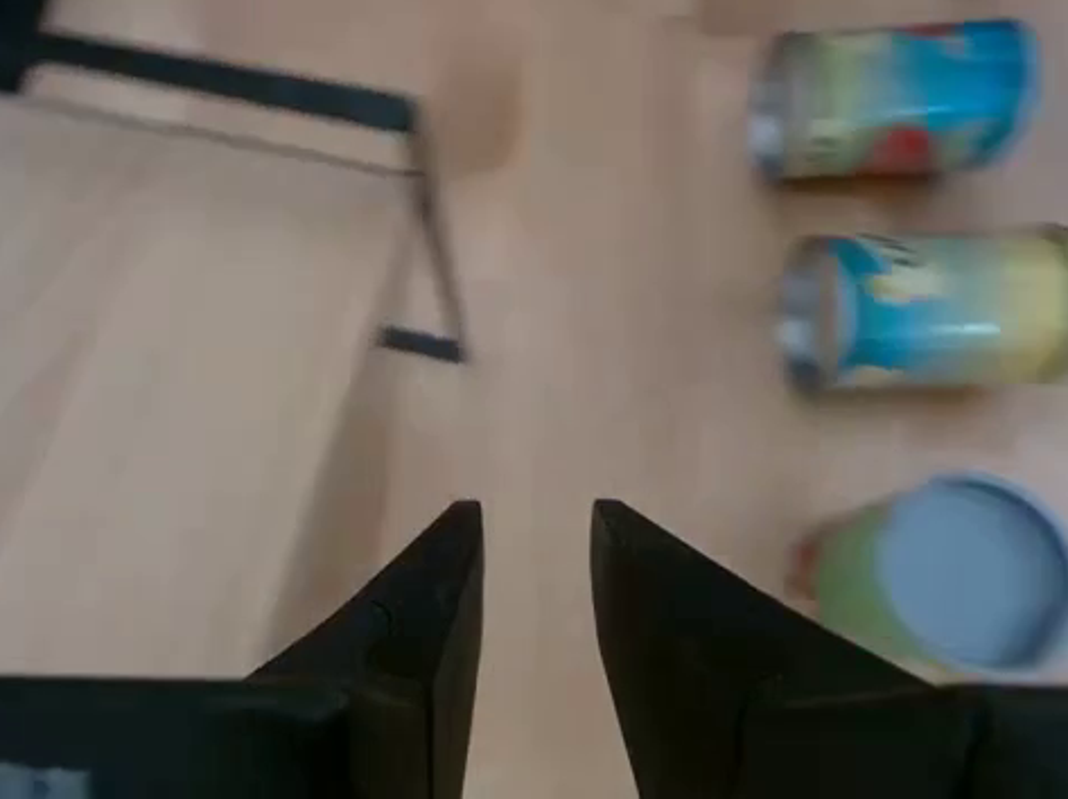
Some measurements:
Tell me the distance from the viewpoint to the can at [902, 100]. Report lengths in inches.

12.6

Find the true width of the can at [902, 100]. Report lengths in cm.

6.3

